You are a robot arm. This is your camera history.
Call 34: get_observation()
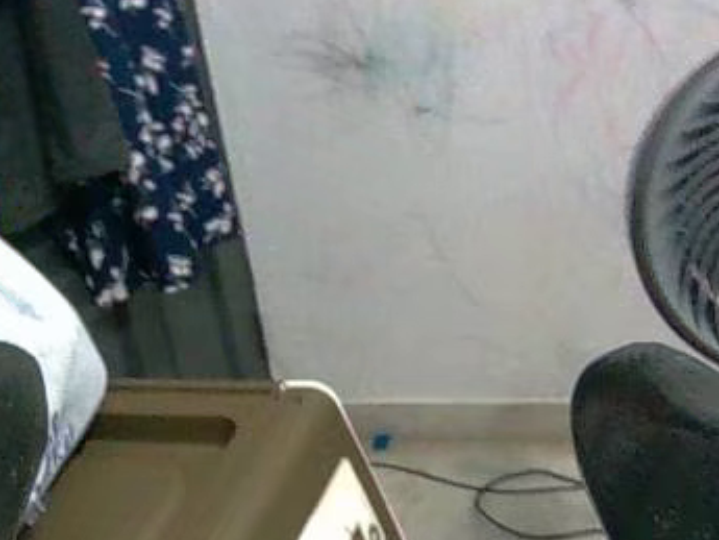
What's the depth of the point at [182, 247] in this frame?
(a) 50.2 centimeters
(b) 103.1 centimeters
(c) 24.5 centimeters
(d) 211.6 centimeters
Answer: (b)
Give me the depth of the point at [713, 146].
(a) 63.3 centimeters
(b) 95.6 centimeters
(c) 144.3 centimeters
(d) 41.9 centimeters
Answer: (a)
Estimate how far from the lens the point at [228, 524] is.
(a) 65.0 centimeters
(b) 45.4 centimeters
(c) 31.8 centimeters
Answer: (c)
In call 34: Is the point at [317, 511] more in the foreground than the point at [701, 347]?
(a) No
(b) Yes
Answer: (b)
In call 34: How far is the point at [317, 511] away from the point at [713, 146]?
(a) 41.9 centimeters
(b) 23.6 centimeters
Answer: (a)
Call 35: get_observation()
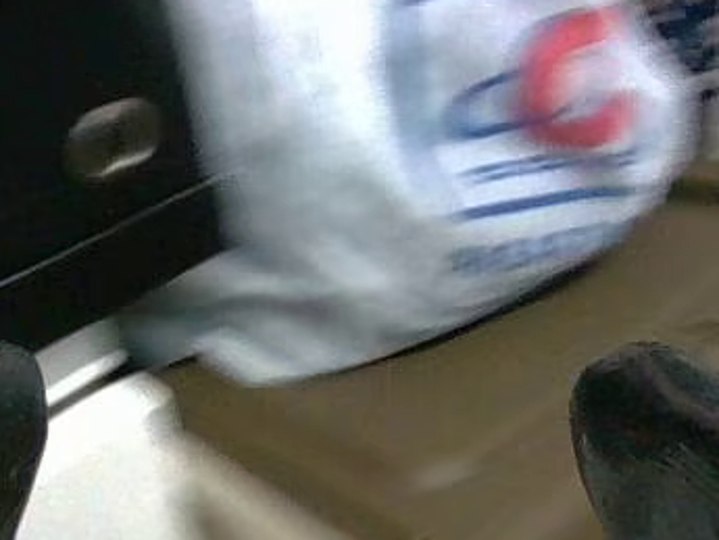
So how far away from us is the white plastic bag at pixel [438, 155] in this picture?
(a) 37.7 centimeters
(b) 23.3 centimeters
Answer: (a)
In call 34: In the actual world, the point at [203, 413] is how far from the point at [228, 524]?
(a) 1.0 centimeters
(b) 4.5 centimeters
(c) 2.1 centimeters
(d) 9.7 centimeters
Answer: (d)
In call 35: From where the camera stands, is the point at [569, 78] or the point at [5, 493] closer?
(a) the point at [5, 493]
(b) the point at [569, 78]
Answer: (a)
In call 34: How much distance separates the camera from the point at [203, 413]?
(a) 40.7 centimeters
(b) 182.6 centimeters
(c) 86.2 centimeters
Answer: (a)
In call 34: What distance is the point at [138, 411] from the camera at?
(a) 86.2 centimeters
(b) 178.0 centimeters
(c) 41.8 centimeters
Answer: (c)
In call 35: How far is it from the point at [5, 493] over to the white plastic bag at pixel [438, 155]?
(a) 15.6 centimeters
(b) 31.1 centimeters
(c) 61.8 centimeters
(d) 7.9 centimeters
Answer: (b)
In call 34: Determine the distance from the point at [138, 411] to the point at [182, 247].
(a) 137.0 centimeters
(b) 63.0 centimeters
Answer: (b)
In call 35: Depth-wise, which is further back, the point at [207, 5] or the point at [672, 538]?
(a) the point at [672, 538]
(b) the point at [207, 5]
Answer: (b)
